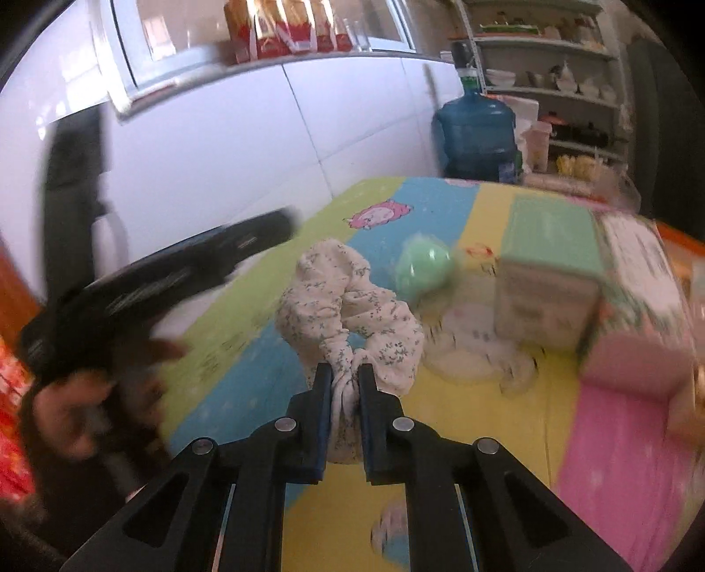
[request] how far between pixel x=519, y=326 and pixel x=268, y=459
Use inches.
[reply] 5.7
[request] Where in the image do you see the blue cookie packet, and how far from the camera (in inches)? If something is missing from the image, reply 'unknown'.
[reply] unknown
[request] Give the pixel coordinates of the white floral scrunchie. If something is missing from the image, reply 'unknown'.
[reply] x=347, y=303
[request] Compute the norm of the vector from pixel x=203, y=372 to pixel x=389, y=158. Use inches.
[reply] 22.6
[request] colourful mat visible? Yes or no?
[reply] Yes
